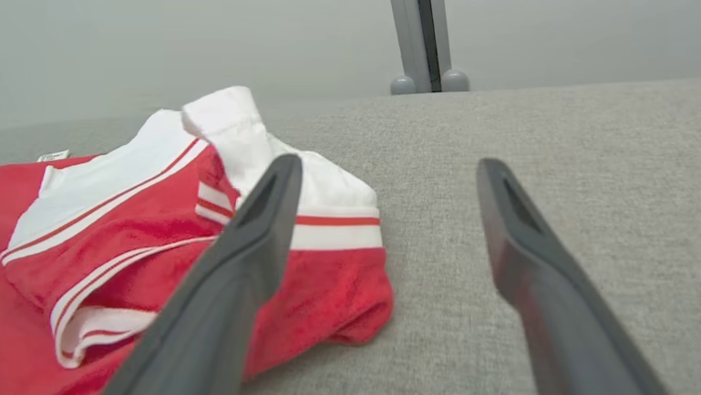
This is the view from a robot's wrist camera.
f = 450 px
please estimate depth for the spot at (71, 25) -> Looks like 0.728 metres.
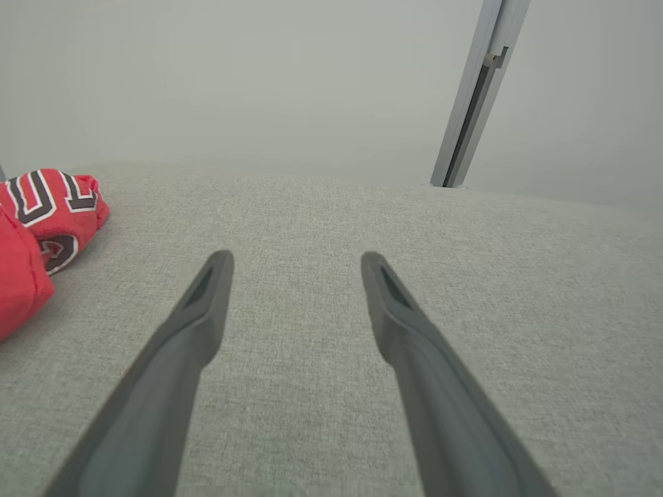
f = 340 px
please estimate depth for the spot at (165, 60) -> Looks like 0.567 metres.
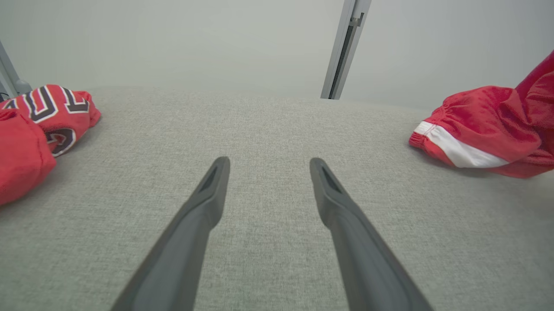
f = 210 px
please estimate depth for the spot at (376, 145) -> Looks like 0.270 metres.
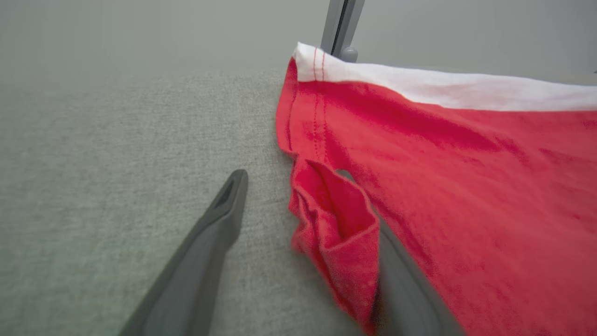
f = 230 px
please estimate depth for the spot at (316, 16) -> Looks like 0.405 metres.
